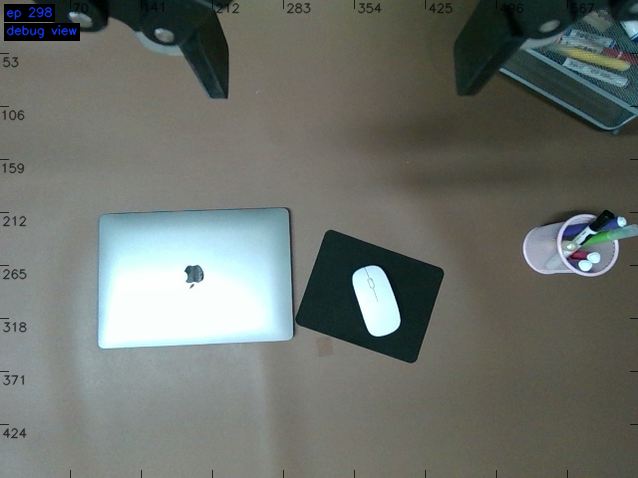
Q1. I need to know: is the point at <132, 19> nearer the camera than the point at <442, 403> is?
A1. Yes.

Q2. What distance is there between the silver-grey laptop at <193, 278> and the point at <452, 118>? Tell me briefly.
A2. Approximately 20.0 inches.

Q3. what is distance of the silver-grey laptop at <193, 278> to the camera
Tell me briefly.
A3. Maybe 24.0 inches.

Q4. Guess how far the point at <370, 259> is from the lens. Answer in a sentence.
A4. The point at <370, 259> sits about 24.9 inches away.

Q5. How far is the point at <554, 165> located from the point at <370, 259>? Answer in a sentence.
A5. It comes to 14.3 inches.

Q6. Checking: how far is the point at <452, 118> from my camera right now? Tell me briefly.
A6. Close to 26.1 inches.

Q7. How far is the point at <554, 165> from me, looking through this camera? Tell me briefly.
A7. Maybe 26.2 inches.

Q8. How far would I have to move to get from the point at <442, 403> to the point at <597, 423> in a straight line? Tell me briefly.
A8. Roughly 10.2 inches.

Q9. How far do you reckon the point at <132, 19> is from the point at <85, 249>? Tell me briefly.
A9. Roughly 23.8 inches in a straight line.

